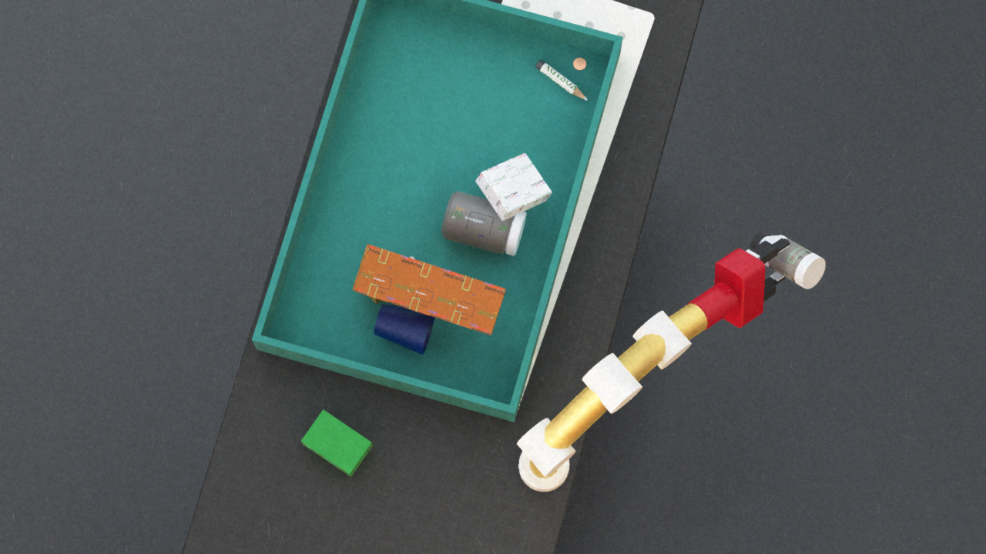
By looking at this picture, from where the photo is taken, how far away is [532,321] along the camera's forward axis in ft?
11.067

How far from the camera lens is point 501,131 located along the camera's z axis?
3441 millimetres

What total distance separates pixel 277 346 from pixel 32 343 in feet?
2.925

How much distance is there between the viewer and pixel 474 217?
3334 mm

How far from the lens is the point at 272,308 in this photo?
3334mm

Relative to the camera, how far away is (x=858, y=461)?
13.028 feet

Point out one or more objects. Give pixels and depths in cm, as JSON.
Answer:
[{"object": "jar", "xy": [481, 225], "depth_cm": 333.3}, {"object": "marker", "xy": [559, 79], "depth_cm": 344.5}]

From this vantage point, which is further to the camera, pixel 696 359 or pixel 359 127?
pixel 696 359

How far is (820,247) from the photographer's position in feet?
13.321

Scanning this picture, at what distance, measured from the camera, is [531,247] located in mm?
3399

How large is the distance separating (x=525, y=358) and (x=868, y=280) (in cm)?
99.1

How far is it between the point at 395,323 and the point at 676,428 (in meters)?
0.845

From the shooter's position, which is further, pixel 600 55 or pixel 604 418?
pixel 604 418

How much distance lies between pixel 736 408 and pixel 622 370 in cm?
98.2

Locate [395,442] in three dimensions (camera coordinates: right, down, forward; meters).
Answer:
(-0.144, 0.245, 3.336)

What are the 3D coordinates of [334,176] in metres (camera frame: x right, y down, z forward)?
(-0.241, -0.153, 3.426)

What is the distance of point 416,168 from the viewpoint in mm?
3428
